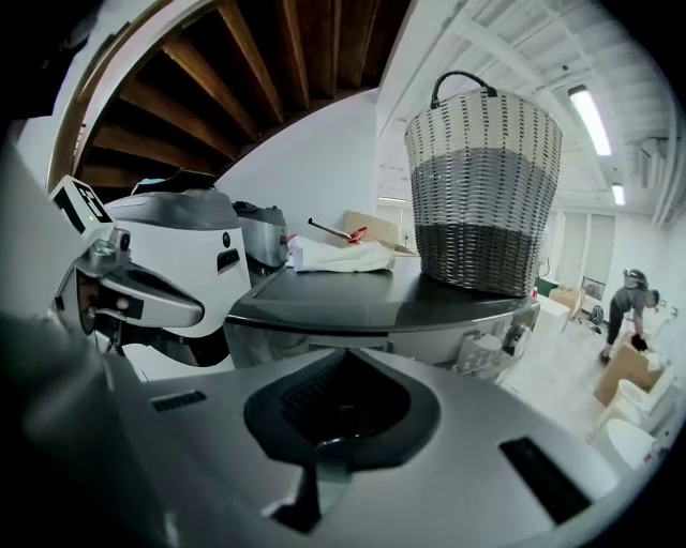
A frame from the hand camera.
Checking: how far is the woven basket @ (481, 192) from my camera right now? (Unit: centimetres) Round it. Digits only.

24

